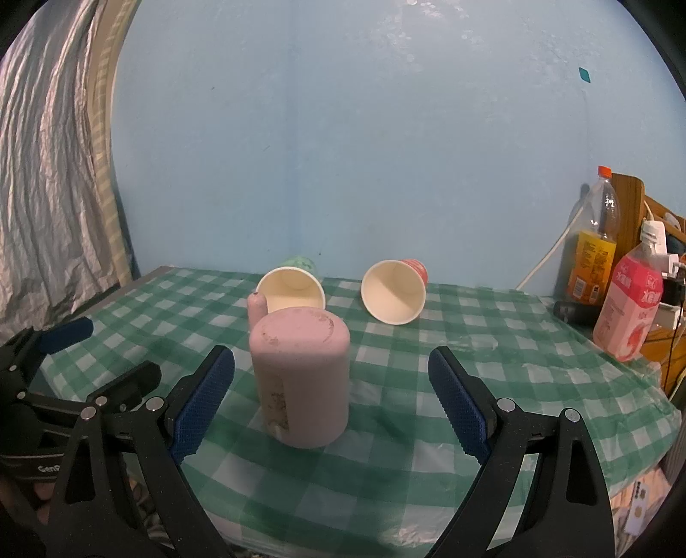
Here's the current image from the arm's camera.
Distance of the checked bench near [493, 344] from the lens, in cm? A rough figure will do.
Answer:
Approximately 28 centimeters.
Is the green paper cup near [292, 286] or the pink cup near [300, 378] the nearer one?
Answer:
The pink cup.
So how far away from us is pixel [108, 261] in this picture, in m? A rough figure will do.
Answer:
Approximately 0.50 meters.
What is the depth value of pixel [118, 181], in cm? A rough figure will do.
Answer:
Approximately 50 centimeters.
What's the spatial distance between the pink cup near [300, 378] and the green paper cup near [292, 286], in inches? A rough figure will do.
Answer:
Approximately 8 inches.
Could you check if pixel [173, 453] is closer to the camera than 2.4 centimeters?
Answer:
Nope.
